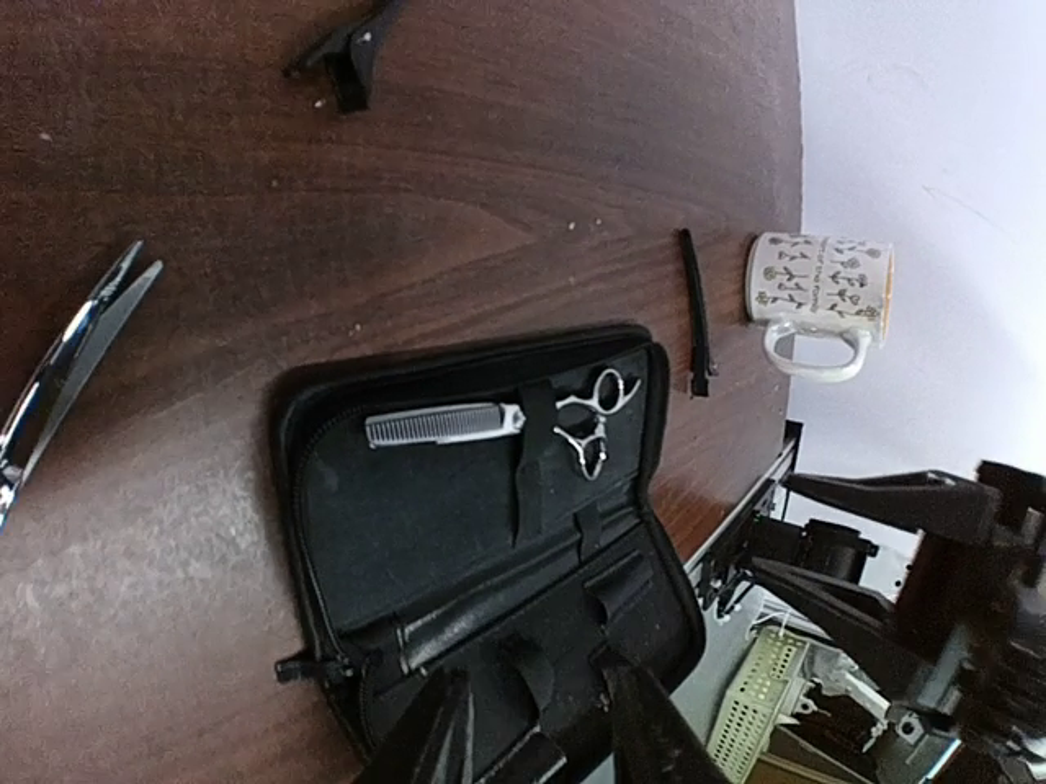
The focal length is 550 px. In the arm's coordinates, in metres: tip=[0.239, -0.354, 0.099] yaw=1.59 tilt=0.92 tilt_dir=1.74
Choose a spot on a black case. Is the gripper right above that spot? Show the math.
Black case: pixel (478, 559)
Going straight down, the gripper lands at: (281, 523)
Error right in the image ≈ 0.079 m
Error up in the image ≈ -0.049 m
Image right, in the arm's axes = (cos(yaw), sin(yaw)) = (cos(1.59), sin(1.59)) = (-0.019, 1.000)
Image up, in the arm's axes = (-sin(yaw), cos(yaw)) = (-1.000, -0.019)
Move = error right × image right + error up × image up = 0.079 × (-0.019, 1.000) + (-0.049) × (-1.000, -0.019) = (0.047, 0.080) m
Target = tip + move = (0.239, -0.354) + (0.047, 0.080) = (0.286, -0.274) m
Distance to move = √(0.047² + 0.080²) = 0.093 m
Lined up (within 0.02 m)? 0.093 ≥ 0.02, so no
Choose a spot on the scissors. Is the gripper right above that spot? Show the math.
Scissors: pixel (74, 355)
Going straight down, the gripper lands at: (281, 523)
Error right in the image ≈ -0.049 m
Error up in the image ≈ 0.060 m
Image right, in the arm's axes = (cos(yaw), sin(yaw)) = (cos(1.59), sin(1.59)) = (-0.019, 1.000)
Image up, in the arm's axes = (-sin(yaw), cos(yaw)) = (-1.000, -0.019)
Move = error right × image right + error up × image up = -0.049 × (-0.019, 1.000) + 0.060 × (-1.000, -0.019) = (-0.059, -0.050) m
Target = tip + move = (0.239, -0.354) + (-0.059, -0.050) = (0.180, -0.404) m
Distance to move = √((-0.059)² + (-0.050)²) = 0.077 m
Lined up (within 0.02 m)? 0.077 ≥ 0.02, so no
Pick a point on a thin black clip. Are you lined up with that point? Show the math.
Thin black clip: pixel (703, 368)
Going straight down, the gripper lands at: (281, 523)
Error right in the image ≈ 0.296 m
Error up in the image ≈ -0.007 m (measured in the arm's xy plane; from this camera angle, the point appears above the landing spot)
Image right, in the arm's axes = (cos(yaw), sin(yaw)) = (cos(1.59), sin(1.59)) = (-0.019, 1.000)
Image up, in the arm's axes = (-sin(yaw), cos(yaw)) = (-1.000, -0.019)
Move = error right × image right + error up × image up = 0.296 × (-0.019, 1.000) + (-0.007) × (-1.000, -0.019) = (0.001, 0.296) m
Target = tip + move = (0.239, -0.354) + (0.001, 0.296) = (0.240, -0.058) m
Distance to move = √(0.001² + 0.296²) = 0.296 m
Lined up (within 0.02 m)? 0.296 ≥ 0.02, so no
